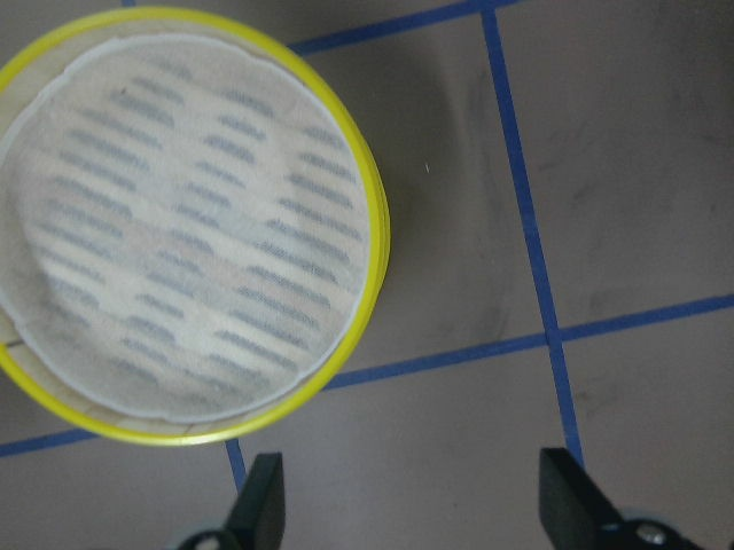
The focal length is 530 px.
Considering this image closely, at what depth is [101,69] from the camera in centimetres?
28.2

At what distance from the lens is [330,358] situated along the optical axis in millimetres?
257

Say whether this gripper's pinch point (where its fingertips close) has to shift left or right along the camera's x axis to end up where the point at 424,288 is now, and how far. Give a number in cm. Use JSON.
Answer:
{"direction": "right", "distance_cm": 2.5}

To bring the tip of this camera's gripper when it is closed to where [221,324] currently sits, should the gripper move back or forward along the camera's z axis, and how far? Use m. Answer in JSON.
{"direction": "forward", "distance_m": 0.138}

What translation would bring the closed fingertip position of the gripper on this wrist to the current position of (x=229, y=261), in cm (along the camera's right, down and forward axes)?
(-9.1, -6.5, 13.5)

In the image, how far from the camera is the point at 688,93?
14.15 inches

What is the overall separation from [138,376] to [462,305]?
0.703ft

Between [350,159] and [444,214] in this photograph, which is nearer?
[350,159]

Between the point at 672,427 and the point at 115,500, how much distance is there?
0.416 meters

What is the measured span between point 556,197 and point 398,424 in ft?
0.647

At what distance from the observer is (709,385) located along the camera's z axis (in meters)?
0.375

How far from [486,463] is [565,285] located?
0.141m

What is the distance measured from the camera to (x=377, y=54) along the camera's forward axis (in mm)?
366

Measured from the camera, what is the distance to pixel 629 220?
368 mm

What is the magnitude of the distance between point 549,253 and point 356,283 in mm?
157

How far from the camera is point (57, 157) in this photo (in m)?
0.291

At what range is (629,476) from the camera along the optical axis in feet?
1.255

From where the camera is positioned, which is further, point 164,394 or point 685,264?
point 685,264

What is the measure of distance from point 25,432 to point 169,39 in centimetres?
31.5

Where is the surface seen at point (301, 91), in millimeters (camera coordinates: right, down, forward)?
(-39, -96, 280)

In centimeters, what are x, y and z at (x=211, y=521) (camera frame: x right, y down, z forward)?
(-12.3, 19.0, 40.0)

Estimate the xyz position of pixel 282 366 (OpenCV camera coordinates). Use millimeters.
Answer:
(-51, 53, 297)

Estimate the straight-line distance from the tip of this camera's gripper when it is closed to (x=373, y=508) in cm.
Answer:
26.1

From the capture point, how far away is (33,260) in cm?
29.0

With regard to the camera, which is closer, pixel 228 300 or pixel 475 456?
pixel 228 300
